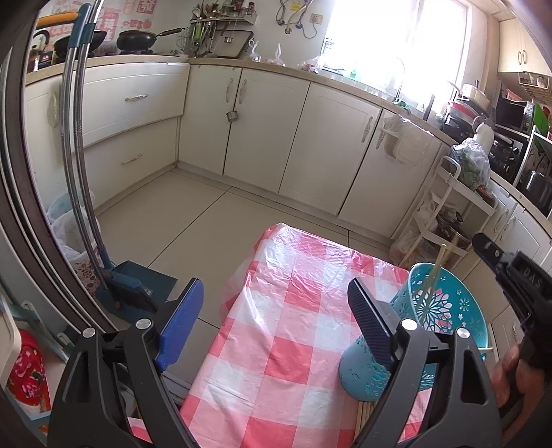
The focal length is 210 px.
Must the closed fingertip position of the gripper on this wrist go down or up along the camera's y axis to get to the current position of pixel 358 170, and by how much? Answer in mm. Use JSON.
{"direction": "up", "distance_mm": 313}

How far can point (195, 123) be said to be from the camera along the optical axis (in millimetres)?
1129

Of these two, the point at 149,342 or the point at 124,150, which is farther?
the point at 124,150

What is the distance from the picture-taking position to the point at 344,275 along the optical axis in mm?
363

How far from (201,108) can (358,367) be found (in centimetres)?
132.2

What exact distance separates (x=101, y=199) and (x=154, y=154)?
425mm

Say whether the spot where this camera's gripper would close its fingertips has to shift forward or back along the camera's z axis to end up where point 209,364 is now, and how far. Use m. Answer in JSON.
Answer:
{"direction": "forward", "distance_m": 0.064}

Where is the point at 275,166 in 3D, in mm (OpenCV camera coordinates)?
(8, -321, 1161)

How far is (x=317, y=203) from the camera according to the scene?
3.978ft

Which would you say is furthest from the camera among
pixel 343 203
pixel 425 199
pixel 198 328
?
pixel 343 203

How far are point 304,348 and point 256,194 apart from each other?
1129 mm

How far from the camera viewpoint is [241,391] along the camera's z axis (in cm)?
17.9

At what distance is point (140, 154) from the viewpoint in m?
0.962

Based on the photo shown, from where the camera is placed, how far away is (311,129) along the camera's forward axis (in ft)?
3.237

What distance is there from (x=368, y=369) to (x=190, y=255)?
0.820 meters

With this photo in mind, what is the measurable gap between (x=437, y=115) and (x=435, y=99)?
0.416 feet

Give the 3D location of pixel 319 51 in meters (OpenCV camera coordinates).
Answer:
(0.317, -1.221, 1.107)

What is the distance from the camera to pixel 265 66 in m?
0.858

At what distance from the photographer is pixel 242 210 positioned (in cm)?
117.4

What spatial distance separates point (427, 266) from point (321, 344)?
170 millimetres

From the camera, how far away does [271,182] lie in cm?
122.6

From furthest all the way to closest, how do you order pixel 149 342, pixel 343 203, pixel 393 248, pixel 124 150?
1. pixel 343 203
2. pixel 393 248
3. pixel 124 150
4. pixel 149 342

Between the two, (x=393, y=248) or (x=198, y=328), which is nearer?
(x=198, y=328)

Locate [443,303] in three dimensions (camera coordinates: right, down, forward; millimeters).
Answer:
(208, 97, 185)

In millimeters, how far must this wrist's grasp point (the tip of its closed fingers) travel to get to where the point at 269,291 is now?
182

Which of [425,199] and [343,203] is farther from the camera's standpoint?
[343,203]

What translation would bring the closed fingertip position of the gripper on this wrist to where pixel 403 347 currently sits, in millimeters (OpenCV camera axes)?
(49, 12, -71)
